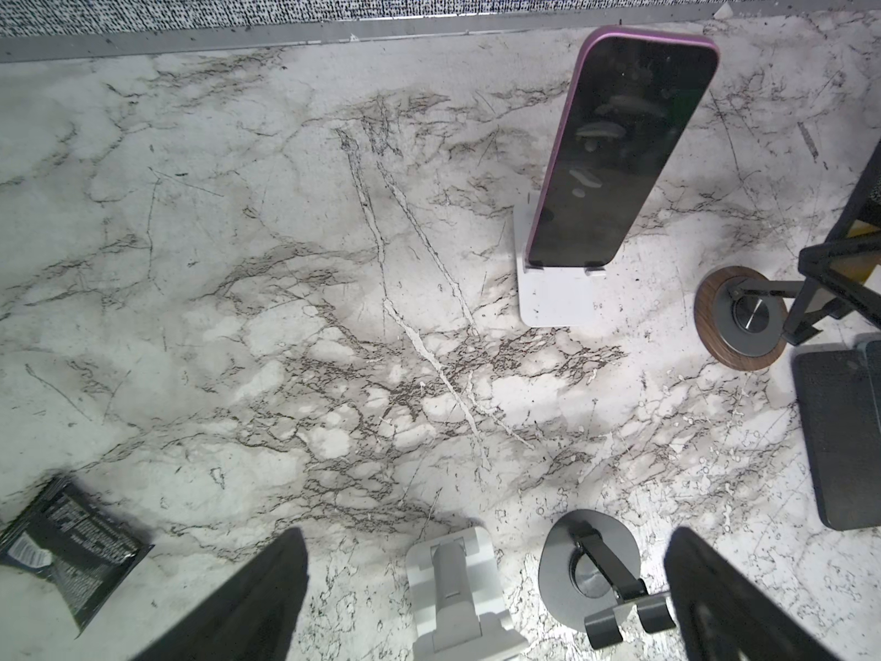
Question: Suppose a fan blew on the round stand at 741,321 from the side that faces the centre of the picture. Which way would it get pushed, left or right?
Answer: right

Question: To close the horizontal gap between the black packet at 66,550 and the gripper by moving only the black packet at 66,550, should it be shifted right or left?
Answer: right

